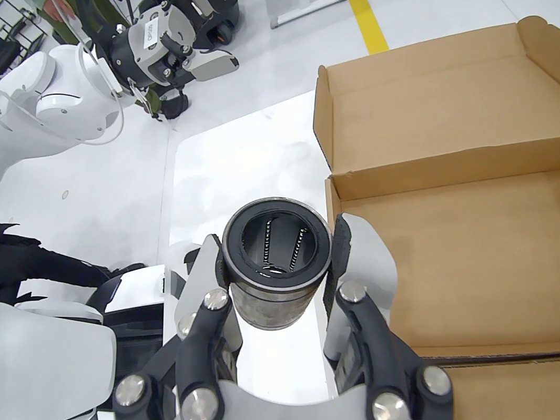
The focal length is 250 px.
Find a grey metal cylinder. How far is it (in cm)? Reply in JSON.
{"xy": [276, 244], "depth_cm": 13.7}
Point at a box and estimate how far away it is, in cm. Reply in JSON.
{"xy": [477, 152], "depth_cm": 27.3}
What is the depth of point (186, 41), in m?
0.26
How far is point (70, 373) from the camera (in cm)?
38.5
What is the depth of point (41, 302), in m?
0.41
